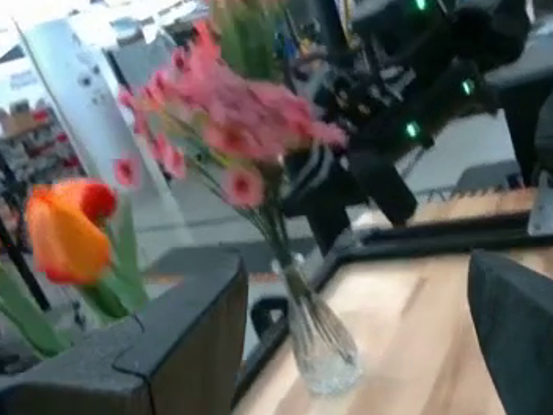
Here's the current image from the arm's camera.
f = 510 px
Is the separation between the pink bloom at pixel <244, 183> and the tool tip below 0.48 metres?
yes
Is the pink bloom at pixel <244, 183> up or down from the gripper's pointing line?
It's down in the gripper's frame.
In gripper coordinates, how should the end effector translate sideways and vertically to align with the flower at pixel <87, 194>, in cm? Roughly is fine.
You'd move 17 centimetres left and 7 centimetres down.
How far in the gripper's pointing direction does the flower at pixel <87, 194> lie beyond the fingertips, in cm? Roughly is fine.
The flower at pixel <87, 194>: 22 centimetres.
